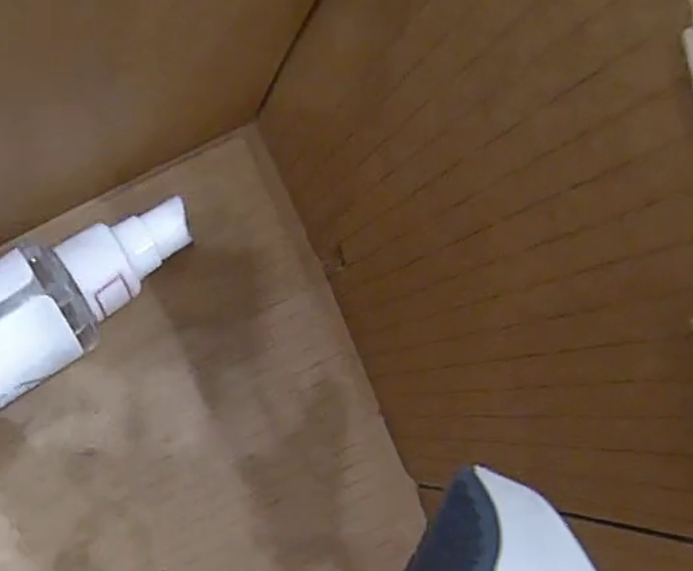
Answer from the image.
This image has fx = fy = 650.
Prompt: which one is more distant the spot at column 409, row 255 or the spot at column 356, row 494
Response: the spot at column 356, row 494

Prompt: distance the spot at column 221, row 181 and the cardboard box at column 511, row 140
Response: 13.5 cm

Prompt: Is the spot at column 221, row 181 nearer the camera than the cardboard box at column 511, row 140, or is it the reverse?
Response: the cardboard box at column 511, row 140

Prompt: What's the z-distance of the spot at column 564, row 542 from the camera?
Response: 9.5 cm

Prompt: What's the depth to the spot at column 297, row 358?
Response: 26.3 cm

